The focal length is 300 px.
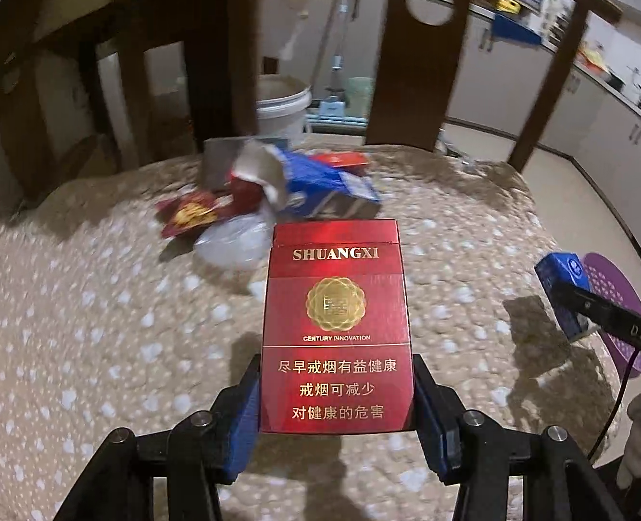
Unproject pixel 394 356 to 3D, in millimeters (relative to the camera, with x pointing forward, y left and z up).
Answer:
(97, -26, -33)

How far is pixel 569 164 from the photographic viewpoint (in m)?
1.579

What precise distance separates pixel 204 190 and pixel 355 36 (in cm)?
130.4

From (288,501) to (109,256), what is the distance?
268 millimetres

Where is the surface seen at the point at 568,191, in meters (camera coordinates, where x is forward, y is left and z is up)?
(1.296, -1.493, 0.465)

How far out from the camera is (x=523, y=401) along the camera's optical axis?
17.2 cm

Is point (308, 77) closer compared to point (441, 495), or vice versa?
point (441, 495)

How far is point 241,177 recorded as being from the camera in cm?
24.0

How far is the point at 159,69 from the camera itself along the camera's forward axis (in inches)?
41.79

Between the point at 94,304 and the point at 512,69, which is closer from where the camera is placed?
the point at 94,304

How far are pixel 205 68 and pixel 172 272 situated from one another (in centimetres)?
21.3

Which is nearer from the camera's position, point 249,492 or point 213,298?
point 249,492

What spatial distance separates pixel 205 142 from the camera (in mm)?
267

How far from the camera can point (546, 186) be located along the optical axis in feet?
4.148

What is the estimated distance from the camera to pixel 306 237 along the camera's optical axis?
12.3 cm

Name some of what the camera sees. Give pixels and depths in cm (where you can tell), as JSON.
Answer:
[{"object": "torn blue carton", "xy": [320, 190], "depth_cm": 23.2}, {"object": "clear plastic bag", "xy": [238, 246]}, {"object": "crumpled red-and-gold wrapper", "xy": [190, 212], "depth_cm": 23.8}, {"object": "red cigarette pack", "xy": [335, 330], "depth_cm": 10.3}, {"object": "worktop", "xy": [99, 301], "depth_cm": 20.8}]

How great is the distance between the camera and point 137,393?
164mm

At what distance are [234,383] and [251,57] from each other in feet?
0.898
